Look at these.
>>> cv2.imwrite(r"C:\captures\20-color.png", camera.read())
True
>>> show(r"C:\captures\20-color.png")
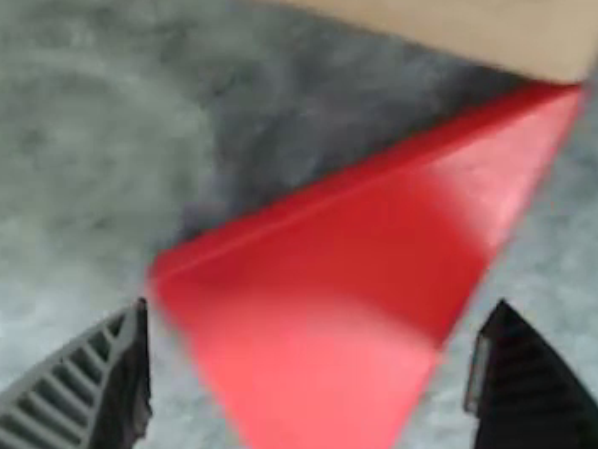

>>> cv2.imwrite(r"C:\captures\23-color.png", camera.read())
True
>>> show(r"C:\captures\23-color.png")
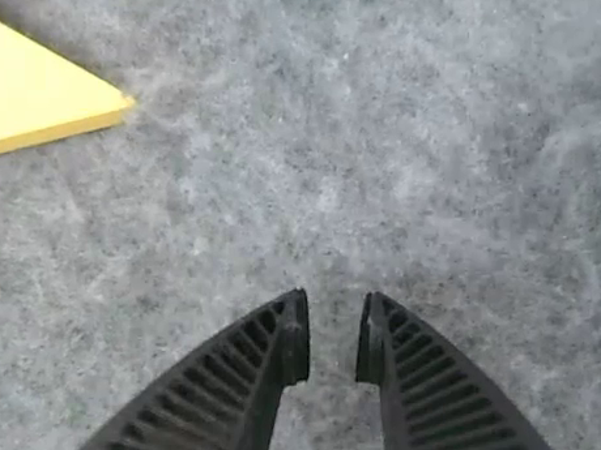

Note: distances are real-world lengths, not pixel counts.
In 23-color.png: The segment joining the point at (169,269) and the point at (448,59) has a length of 86 mm.
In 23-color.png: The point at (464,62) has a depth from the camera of 146 mm.
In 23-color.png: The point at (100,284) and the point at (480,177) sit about 94 mm from each other.
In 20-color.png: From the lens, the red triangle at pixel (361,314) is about 121 mm away.
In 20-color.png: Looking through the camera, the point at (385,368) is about 125 mm away.
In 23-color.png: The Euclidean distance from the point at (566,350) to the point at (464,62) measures 75 mm.
